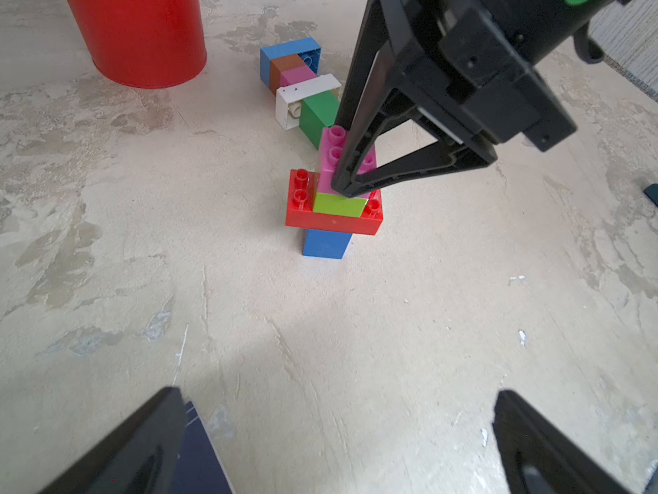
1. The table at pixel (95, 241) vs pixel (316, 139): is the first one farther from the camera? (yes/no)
No
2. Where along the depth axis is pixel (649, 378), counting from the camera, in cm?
25.1
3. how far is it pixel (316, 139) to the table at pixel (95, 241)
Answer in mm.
186
